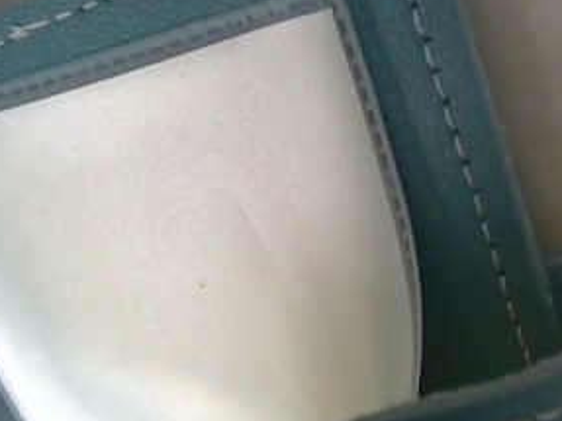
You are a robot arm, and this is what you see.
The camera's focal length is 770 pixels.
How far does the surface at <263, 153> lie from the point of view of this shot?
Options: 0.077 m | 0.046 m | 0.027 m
0.077 m
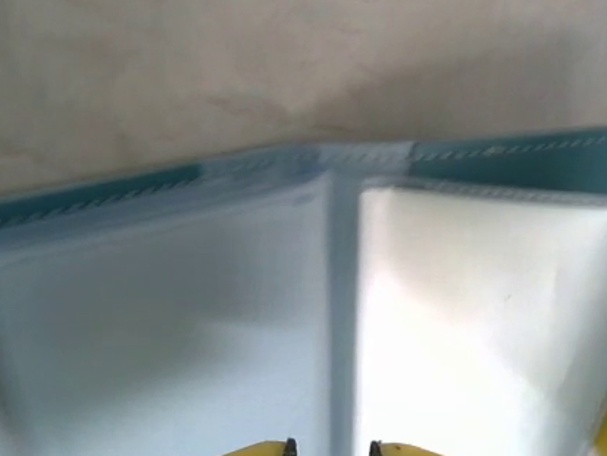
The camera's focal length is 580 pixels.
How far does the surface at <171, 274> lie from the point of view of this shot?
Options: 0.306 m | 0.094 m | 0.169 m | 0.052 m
0.094 m
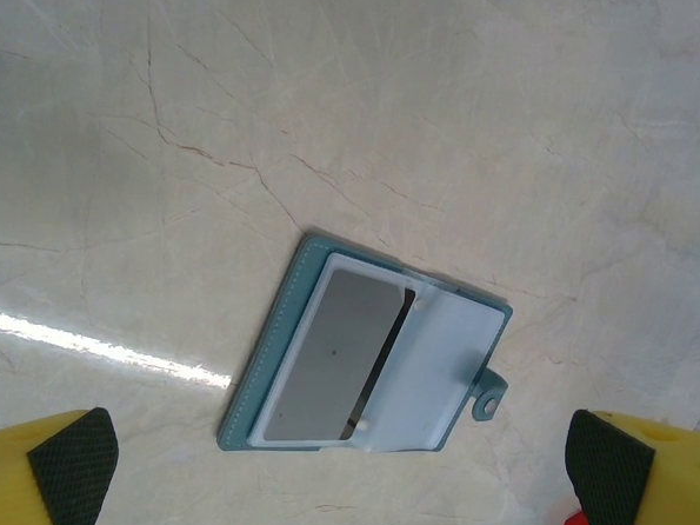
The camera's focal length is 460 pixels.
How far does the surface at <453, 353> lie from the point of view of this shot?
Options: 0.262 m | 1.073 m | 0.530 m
0.262 m
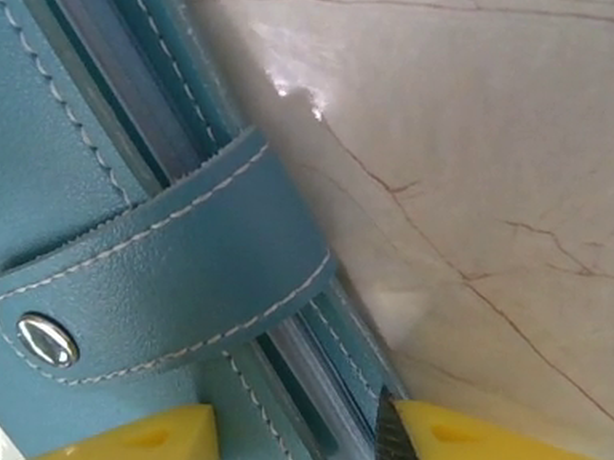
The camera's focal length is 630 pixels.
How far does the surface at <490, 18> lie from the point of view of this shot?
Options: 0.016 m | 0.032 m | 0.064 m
0.064 m
